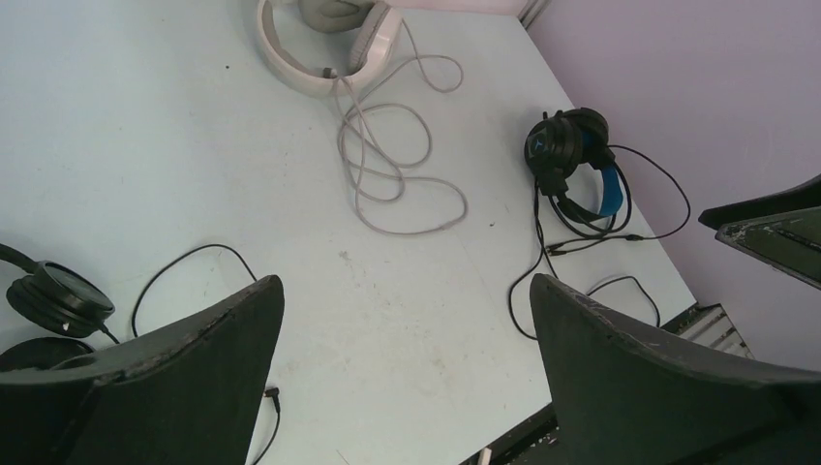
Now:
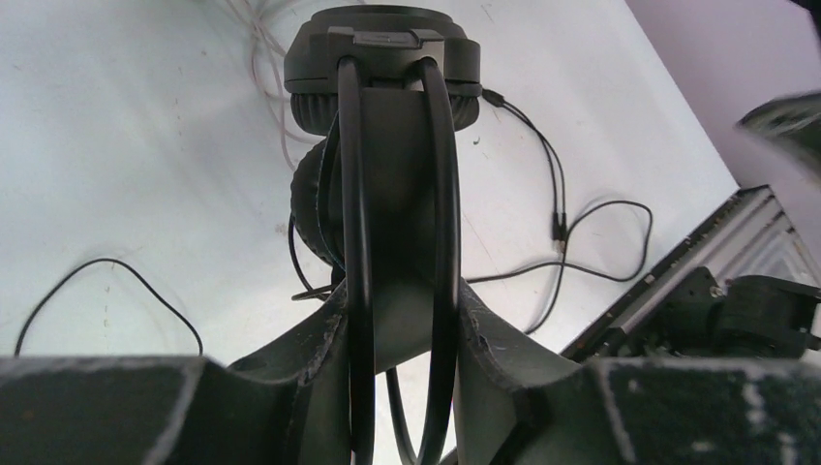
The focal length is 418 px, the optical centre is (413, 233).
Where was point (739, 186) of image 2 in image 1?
[697, 301]
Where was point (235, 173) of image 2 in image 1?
[318, 209]
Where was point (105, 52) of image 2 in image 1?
[247, 115]
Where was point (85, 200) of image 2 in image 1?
[212, 204]
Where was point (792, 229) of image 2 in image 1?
[743, 343]
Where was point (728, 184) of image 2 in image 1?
[688, 297]
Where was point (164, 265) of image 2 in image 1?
[255, 261]
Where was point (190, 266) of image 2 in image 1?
[274, 266]
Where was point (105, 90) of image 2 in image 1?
[242, 138]
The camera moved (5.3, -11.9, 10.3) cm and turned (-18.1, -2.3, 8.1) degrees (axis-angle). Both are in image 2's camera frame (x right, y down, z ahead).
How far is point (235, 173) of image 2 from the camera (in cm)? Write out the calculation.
Same point in image 1: (318, 209)
Lens distortion: small
Without the rotation = (318, 209) rotated by (18.1, 2.3, -8.1) degrees = (318, 84)
Parallax in y = 84 - 173 = -89 px
Pixels from centre = 84 - 233 = -149 px
Depth = (focal length * move down - pixels from centre * move ahead) / parallax = (418 * (-11.9) - (-149) * 10.3) / (-89) = (-4974.2 - (-1534.7)) / (-89) = -3439.5 / (-89) = 38.6 cm
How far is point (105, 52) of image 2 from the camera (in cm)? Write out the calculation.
Same point in image 1: (247, 115)
Lens distortion: small
Without the rotation = (247, 115) rotated by (18.1, 2.3, -8.1) degrees = (217, -14)
Parallax in x = 217 - 105 = 112 px
Pixels from centre = 217 - 413 = -196 px
Depth = (focal length * move right - pixels from centre * move ahead) / parallax = (418 * 5.3 - (-196) * 10.3) / 112 = (2215.4 - (-2018.8)) / 112 = 4234.2 / 112 = 37.8 cm
